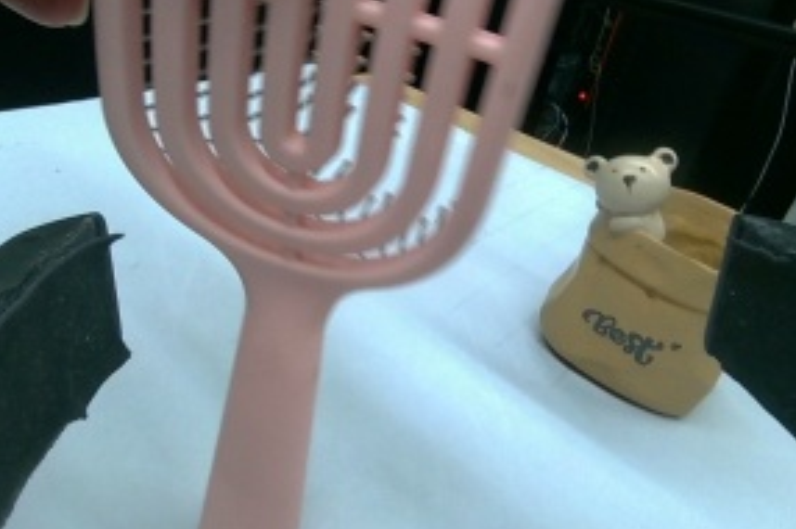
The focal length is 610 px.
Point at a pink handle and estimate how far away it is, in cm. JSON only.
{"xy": [260, 455], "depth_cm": 14.8}
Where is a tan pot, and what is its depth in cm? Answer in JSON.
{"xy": [624, 307], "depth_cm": 24.9}
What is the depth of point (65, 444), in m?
0.21
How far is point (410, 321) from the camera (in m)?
0.29
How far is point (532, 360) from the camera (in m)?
0.28
